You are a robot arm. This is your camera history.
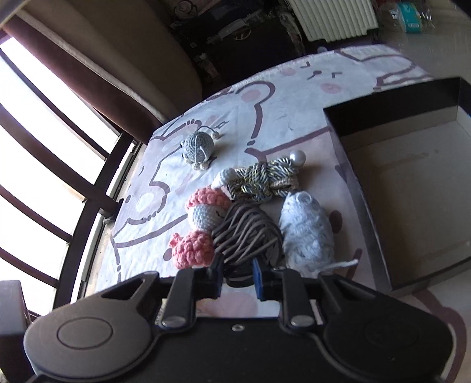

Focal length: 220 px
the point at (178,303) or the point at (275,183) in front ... point at (178,303)
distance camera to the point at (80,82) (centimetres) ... 41.0
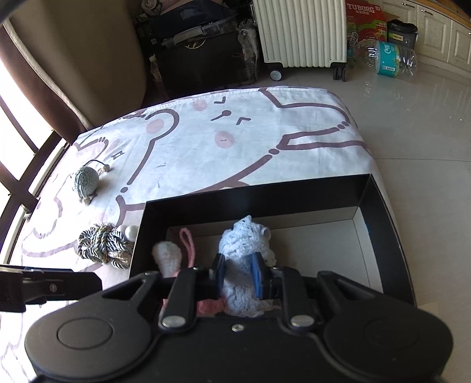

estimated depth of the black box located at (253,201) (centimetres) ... 18.2
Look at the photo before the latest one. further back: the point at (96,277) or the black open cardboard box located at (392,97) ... point at (96,277)
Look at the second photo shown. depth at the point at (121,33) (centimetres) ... 60.1
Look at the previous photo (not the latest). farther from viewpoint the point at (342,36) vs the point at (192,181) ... point at (342,36)
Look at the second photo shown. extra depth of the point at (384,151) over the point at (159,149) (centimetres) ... 12.9
